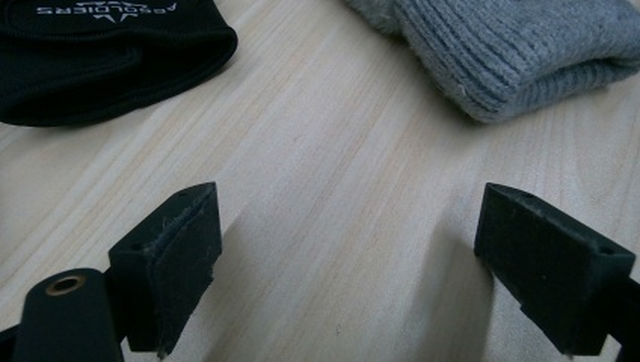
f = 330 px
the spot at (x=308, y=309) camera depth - 95 mm
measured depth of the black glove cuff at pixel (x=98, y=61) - 117 mm
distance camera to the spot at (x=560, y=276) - 65 mm
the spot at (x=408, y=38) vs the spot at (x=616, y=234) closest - The spot at (x=616, y=234)
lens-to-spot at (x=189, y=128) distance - 124 mm
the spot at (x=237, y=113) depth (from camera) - 128 mm
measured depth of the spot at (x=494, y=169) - 118 mm
